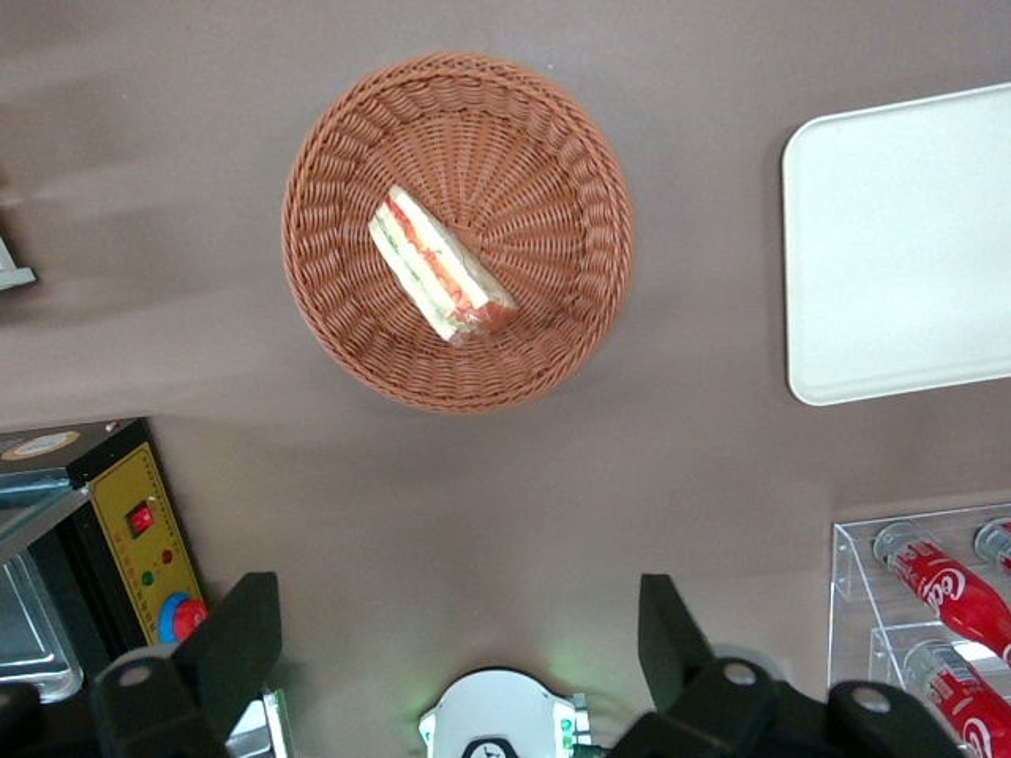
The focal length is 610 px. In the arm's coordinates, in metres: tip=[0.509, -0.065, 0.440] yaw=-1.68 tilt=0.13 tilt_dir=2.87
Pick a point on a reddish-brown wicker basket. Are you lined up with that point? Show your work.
Reddish-brown wicker basket: at (493, 149)
Spot straight below the gripper: (501, 324)
Error right in the image ~ -0.005 m
Error up in the image ~ 0.142 m
Image right, in the arm's axes = (cos(yaw), sin(yaw)) = (cos(-1.68), sin(-1.68)) = (-0.109, -0.994)
Image up, in the arm's axes = (-sin(yaw), cos(yaw)) = (0.994, -0.109)
Move = error right * image right + error up * image up = -0.005 * (-0.109, -0.994) + 0.142 * (0.994, -0.109) = (0.142, -0.011) m
Target = tip + move = (0.509, -0.065) + (0.142, -0.011) = (0.651, -0.076) m
Distance to move = sqrt(0.142**2 + (-0.011)**2) = 0.142 m
Lined up (within 0.02 m)? 0.142 >= 0.02, so no
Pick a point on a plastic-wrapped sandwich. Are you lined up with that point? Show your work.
Plastic-wrapped sandwich: at (451, 288)
Spot straight below the gripper: (501, 324)
Error right in the image ~ -0.036 m
Error up in the image ~ 0.037 m
Image right, in the arm's axes = (cos(yaw), sin(yaw)) = (cos(-1.68), sin(-1.68)) = (-0.109, -0.994)
Image up, in the arm's axes = (-sin(yaw), cos(yaw)) = (0.994, -0.109)
Move = error right * image right + error up * image up = -0.036 * (-0.109, -0.994) + 0.037 * (0.994, -0.109) = (0.041, 0.032) m
Target = tip + move = (0.509, -0.065) + (0.041, 0.032) = (0.550, -0.033) m
Distance to move = sqrt(0.041**2 + 0.032**2) = 0.052 m
Lined up (within 0.02 m)? 0.052 >= 0.02, so no
